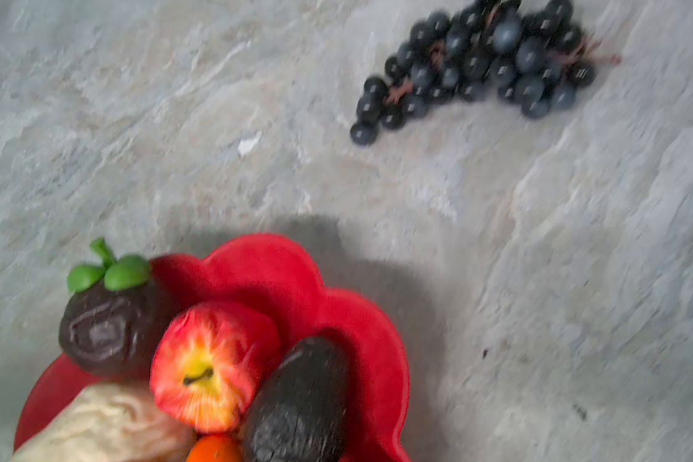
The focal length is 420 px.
If a hook dragged the red apple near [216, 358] horizontally until it lined up with the picture's centre, would it move left or right?
Options: left | right
right
If the red apple had to be moved to sit on the centre marker, should it go right or left?
Options: right | left
right
